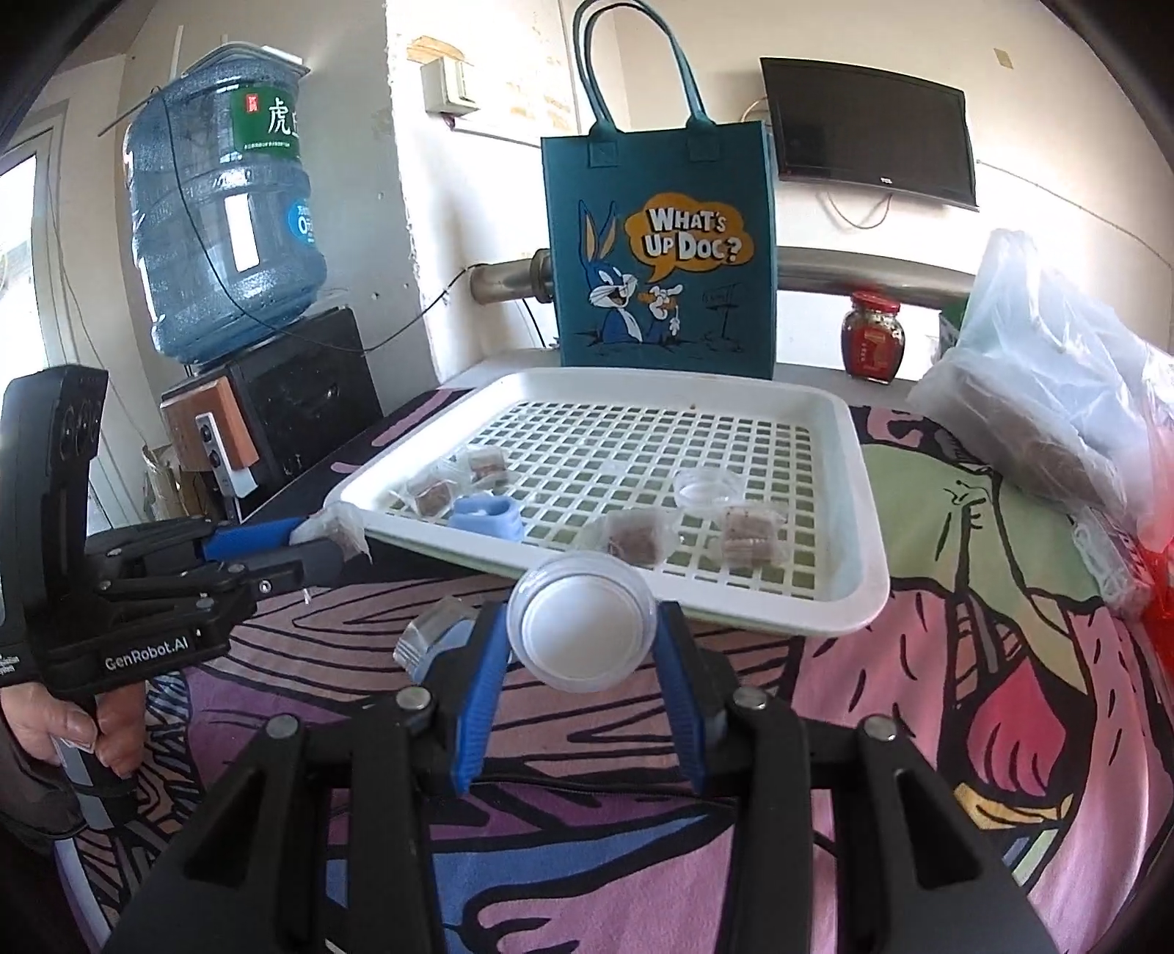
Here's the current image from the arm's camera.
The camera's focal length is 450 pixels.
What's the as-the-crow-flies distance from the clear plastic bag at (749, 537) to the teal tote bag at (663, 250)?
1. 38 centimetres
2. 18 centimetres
1. 38 centimetres
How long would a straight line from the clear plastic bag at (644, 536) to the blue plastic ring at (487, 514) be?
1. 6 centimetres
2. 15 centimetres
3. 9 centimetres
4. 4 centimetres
3. 9 centimetres
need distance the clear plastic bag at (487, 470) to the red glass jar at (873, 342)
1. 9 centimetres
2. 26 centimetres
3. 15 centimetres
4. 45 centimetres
4. 45 centimetres
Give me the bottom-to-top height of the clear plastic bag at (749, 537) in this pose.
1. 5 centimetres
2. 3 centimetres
2. 3 centimetres
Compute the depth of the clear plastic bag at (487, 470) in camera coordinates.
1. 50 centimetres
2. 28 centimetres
2. 28 centimetres
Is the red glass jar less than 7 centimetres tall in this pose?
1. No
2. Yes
1. No
